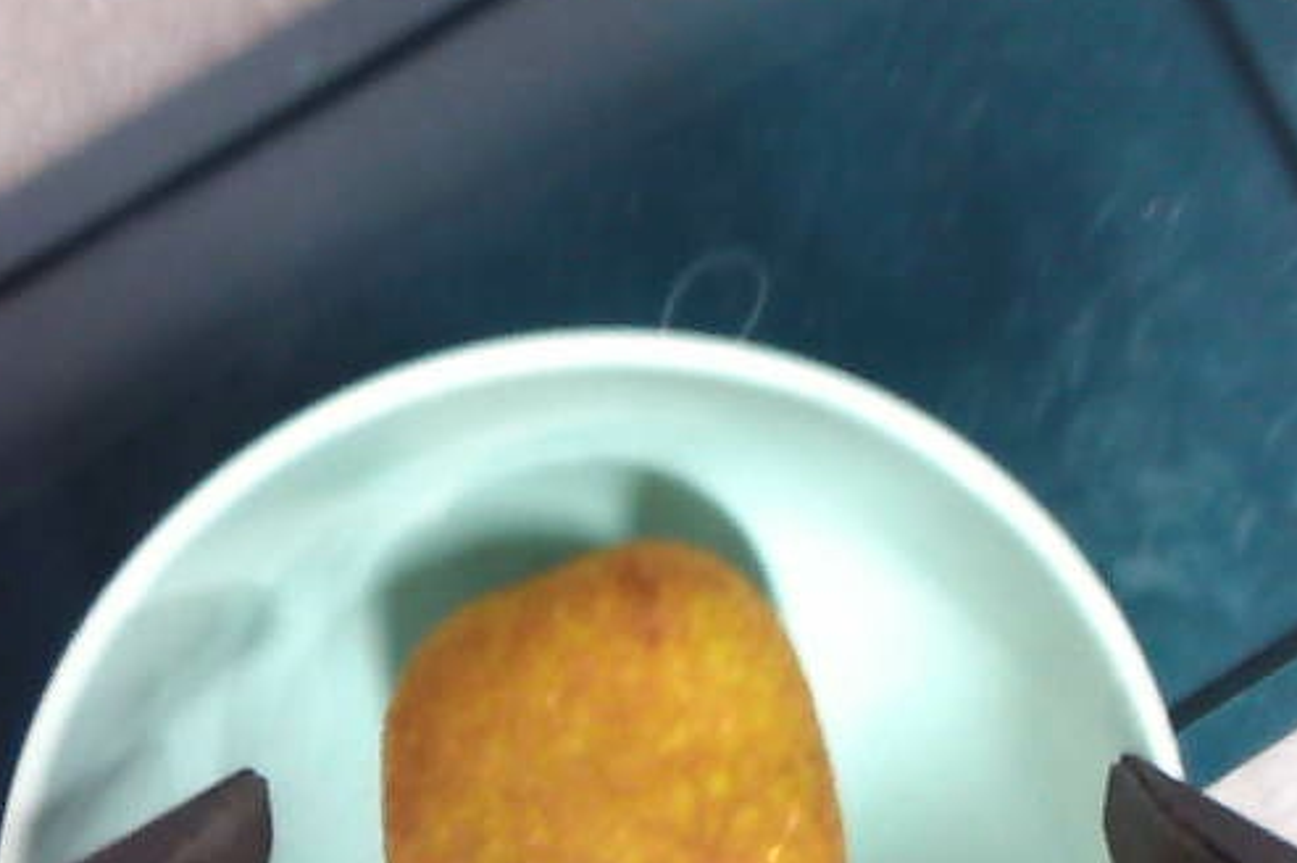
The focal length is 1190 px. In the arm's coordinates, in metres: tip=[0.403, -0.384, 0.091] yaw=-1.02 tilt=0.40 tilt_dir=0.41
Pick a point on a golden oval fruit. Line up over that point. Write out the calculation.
Golden oval fruit: at (616, 838)
Going straight down, the gripper lands at: (696, 775)
Gap right in the image ≈ -0.009 m
Gap up in the image ≈ -0.006 m
Image right, in the arm's axes = (cos(yaw), sin(yaw)) = (cos(-1.02), sin(-1.02)) = (0.523, -0.852)
Image up, in the arm's axes = (-sin(yaw), cos(yaw)) = (0.852, 0.523)
Move = gap right * image right + gap up * image up = -0.009 * (0.523, -0.852) + (-0.006) * (0.852, 0.523) = (-0.010, 0.005) m
Target = tip + move = (0.403, -0.384) + (-0.010, 0.005) = (0.393, -0.379) m
Length of the move = sqrt((-0.010)^2 + 0.005^2) = 0.011 m
Lined up already (within 0.02 m)? 0.011 < 0.02, so yes
